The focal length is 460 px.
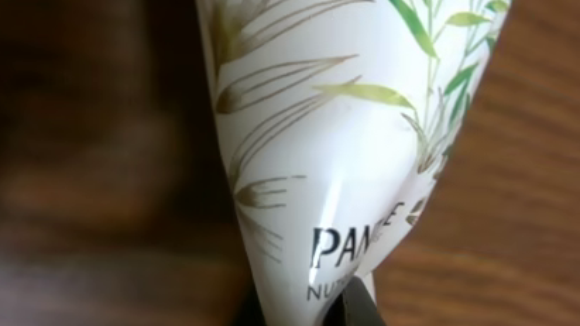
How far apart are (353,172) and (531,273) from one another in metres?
0.140

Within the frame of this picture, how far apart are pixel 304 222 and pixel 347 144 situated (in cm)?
1.5

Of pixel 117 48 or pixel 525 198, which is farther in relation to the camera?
pixel 525 198

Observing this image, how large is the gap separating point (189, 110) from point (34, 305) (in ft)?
0.178

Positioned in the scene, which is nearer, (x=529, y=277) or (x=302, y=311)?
(x=302, y=311)

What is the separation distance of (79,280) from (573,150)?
17.0 centimetres

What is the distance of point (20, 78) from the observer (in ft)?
0.289

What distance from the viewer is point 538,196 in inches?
6.61

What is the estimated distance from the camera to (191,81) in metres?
0.102

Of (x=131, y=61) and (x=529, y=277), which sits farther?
(x=529, y=277)

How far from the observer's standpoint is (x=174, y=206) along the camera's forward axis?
0.109 meters

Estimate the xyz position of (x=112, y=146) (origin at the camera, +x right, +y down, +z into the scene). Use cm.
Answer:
(-3.8, -0.4, 9.9)

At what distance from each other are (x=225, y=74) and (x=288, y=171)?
0.063ft

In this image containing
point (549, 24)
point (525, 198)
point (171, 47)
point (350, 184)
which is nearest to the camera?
point (350, 184)

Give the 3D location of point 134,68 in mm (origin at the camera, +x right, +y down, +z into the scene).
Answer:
(-32, -20, 96)

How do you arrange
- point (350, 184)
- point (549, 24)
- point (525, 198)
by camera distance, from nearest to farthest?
1. point (350, 184)
2. point (549, 24)
3. point (525, 198)

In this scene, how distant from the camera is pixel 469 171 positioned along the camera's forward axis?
5.82 inches

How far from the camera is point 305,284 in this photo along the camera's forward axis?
78 millimetres

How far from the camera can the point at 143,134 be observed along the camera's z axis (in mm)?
101

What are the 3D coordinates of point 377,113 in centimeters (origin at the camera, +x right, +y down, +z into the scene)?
(1.5, -0.8, 7.7)

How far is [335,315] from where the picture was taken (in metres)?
0.083

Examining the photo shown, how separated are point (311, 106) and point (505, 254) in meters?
0.130

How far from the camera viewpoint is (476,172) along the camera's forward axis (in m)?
0.149
